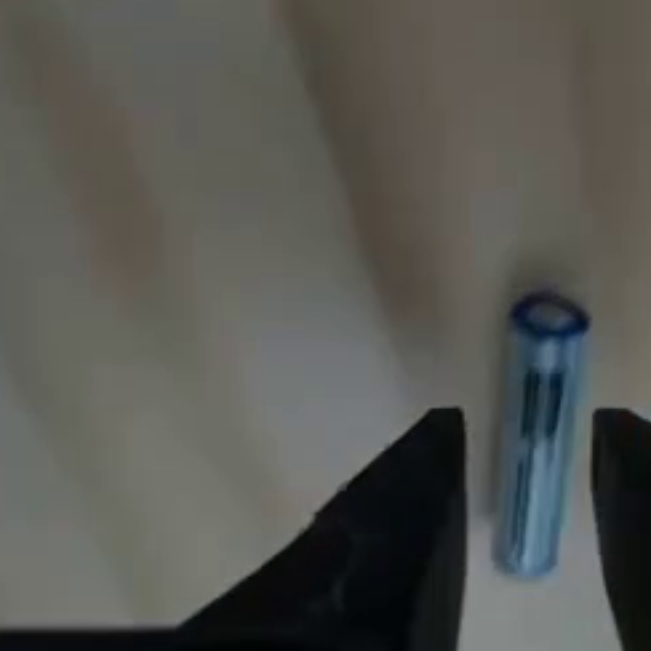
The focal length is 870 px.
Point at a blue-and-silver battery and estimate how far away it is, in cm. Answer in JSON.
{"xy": [542, 422], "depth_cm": 12.0}
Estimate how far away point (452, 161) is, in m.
0.104
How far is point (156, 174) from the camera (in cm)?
10.2
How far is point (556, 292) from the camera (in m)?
0.114
